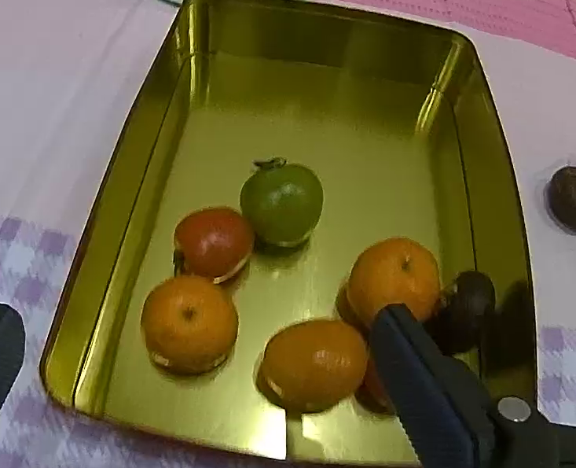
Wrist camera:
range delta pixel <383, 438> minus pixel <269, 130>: -0.076 m
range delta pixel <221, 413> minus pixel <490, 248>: -0.033 m
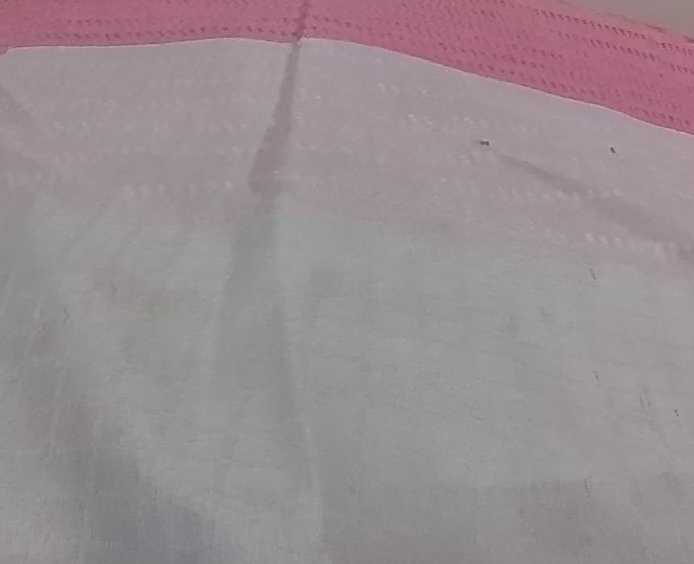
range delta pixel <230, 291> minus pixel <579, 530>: 0.034 m
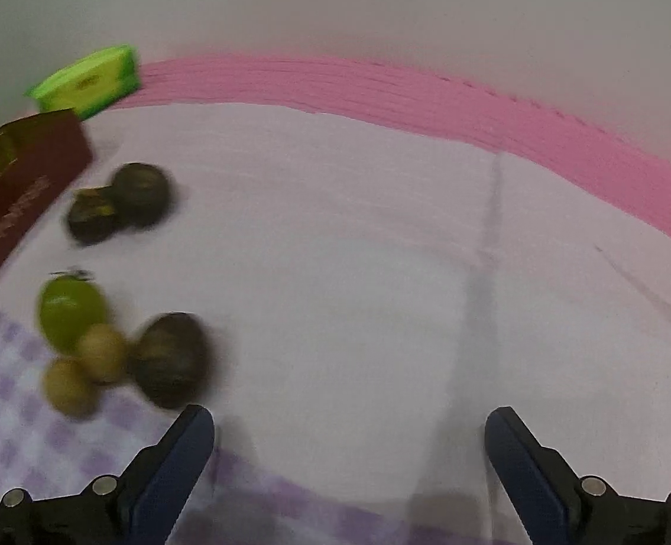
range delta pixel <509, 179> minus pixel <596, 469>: 0.119 m
